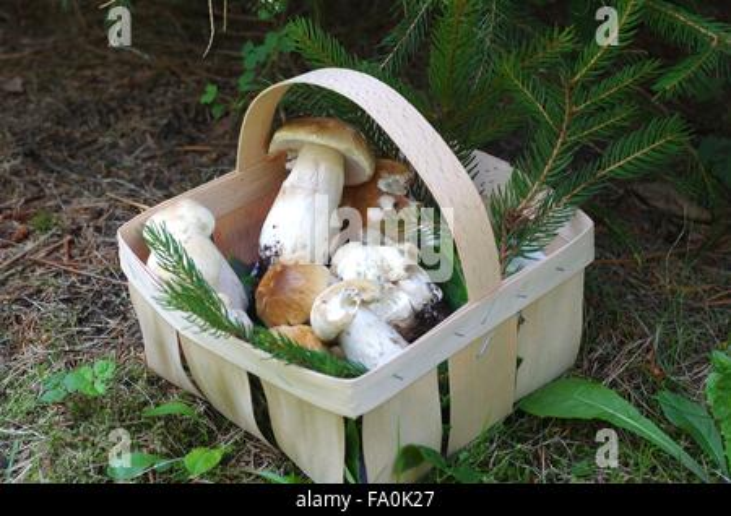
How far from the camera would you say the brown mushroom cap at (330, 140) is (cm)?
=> About 131.1 cm
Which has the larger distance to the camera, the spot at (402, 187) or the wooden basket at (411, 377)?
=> The spot at (402, 187)
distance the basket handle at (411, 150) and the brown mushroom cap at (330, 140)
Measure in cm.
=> About 15.6 cm
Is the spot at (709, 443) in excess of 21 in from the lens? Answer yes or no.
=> Yes
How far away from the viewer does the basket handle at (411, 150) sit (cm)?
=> About 117.1 cm
